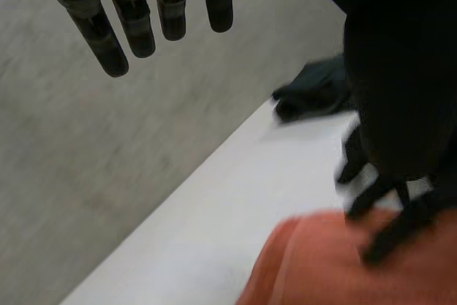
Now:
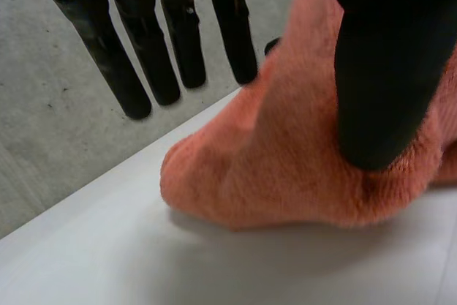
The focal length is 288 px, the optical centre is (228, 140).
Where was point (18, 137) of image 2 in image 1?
[90, 194]
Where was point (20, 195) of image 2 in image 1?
[98, 238]
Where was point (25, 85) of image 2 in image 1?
[89, 153]
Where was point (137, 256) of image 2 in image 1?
[218, 289]
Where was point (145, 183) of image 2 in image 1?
[199, 227]
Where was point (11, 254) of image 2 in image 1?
[113, 287]
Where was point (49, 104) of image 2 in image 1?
[107, 164]
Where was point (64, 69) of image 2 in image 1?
[114, 134]
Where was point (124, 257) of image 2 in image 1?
[209, 290]
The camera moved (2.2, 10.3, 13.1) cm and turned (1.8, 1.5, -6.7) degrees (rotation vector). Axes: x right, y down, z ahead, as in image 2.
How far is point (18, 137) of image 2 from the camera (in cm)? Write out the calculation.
Same point in image 1: (90, 194)
Lens distortion: small
With the camera's turn undone = (90, 194) rotated by (-1.8, -1.5, 6.7) degrees = (74, 187)
Disparity in x = 74 − 18 = 56 px
Pixels from centre = 74 − 228 = -154 px
Depth = (focal length × move right − pixels from centre × move ahead) / disparity = (288 × 2.2 − (-154) × 13.1) / 56 = (633.6 − (-2017.4)) / 56 = 2651 / 56 = 47.3 cm
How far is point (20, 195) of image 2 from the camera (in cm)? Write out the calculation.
Same point in image 1: (98, 238)
Lens distortion: small
With the camera's turn undone = (98, 238) rotated by (-1.8, -1.5, 6.7) degrees = (76, 233)
Disparity in x = 76 − 20 = 56 px
Pixels from centre = 76 − 228 = -152 px
Depth = (focal length × move right − pixels from centre × move ahead) / disparity = (288 × 2.2 − (-152) × 13.1) / 56 = (633.6 − (-1991.2)) / 56 = 2624.8 / 56 = 46.9 cm
